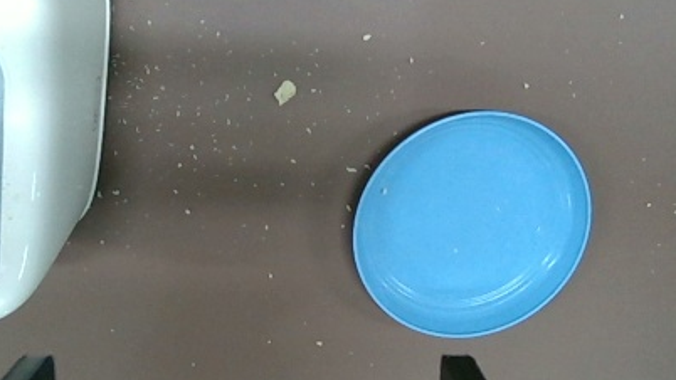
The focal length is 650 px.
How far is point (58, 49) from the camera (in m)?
0.34
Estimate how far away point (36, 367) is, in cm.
14.2
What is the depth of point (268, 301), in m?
0.55
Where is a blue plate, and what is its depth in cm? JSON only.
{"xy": [475, 212], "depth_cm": 54.0}
